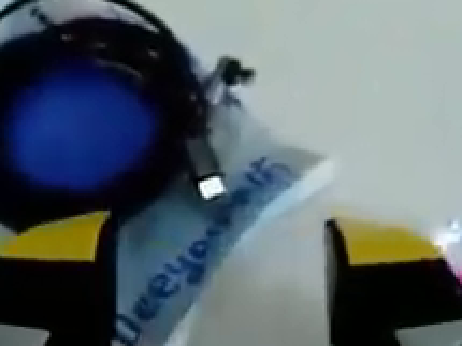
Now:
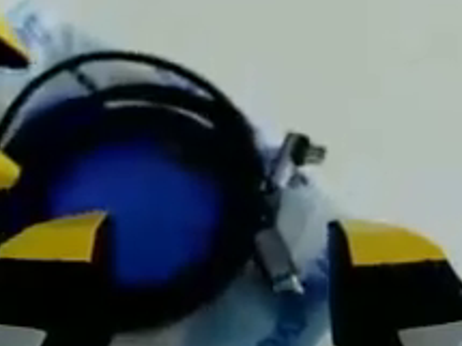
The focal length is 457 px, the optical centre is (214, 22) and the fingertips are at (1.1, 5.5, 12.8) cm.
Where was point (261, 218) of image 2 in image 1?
[189, 127]
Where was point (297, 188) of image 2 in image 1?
[229, 106]
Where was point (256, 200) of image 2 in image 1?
[187, 112]
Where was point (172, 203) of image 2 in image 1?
[112, 121]
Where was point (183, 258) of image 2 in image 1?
[120, 169]
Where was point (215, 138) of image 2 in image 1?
[155, 64]
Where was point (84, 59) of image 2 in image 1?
out of view
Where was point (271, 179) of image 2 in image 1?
[204, 96]
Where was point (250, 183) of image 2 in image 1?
[183, 99]
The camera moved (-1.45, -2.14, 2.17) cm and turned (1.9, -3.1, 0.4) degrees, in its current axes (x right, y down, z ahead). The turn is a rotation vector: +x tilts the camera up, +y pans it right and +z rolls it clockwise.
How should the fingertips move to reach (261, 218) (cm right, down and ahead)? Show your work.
Same point in image 1: (189, 127)
Lens distortion: too large to triangulate
Estimated depth ≈ 14.1 cm
Right of the camera ≈ 1.5 cm
Down from the camera ≈ 6.5 cm
Offset = (right, down, depth) − fingertips = (1.5, 6.5, 14.1) − (1.1, 5.5, 12.8) = (0.4, 1.0, 1.3) cm
Between the fingers? maybe
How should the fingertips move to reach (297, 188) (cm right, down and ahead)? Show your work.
Same point in image 1: (229, 106)
Lens distortion: too large to triangulate
Estimated depth ≈ 16.2 cm
Right of the camera ≈ 3.1 cm
Down from the camera ≈ 6.2 cm
Offset = (right, down, depth) − fingertips = (3.1, 6.2, 16.2) − (1.1, 5.5, 12.8) = (2.0, 0.7, 3.4) cm
Between the fingers? no
